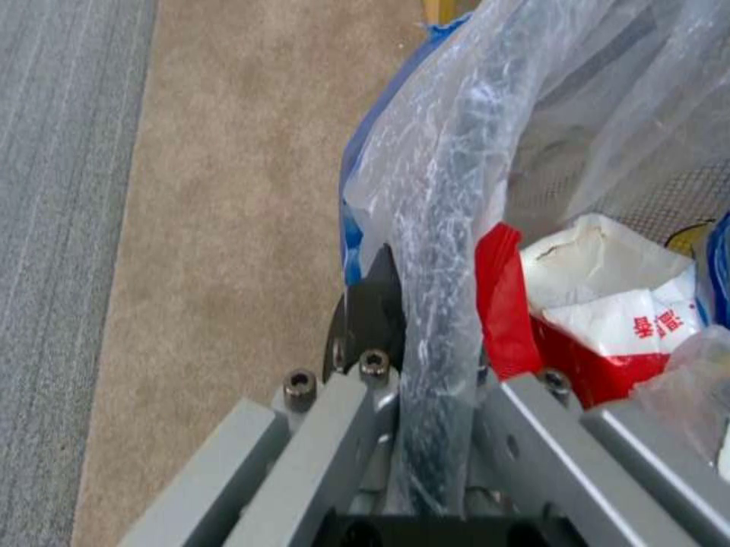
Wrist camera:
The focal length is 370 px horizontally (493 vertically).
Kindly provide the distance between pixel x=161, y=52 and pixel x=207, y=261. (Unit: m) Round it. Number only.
0.42
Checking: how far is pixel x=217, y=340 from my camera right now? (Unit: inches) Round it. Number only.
19
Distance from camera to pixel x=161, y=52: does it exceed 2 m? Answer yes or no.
no
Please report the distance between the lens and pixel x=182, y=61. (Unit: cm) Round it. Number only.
72
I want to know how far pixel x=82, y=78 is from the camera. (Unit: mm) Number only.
743
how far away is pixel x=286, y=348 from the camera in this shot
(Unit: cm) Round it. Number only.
48
